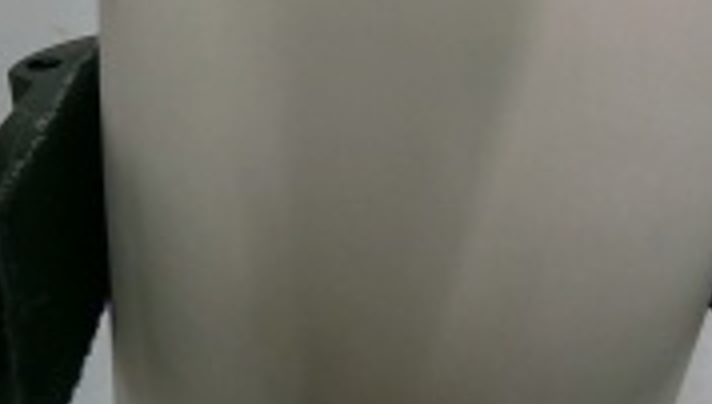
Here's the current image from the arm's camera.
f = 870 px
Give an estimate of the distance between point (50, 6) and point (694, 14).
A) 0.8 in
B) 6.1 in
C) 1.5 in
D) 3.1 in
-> B) 6.1 in
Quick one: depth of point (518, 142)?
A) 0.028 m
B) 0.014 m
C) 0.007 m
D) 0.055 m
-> D) 0.055 m
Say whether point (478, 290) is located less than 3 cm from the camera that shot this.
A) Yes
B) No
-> B) No
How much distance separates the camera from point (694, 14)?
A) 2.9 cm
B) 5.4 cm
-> B) 5.4 cm
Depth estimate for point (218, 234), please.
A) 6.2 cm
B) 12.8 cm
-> A) 6.2 cm
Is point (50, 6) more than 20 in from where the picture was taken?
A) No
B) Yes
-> A) No
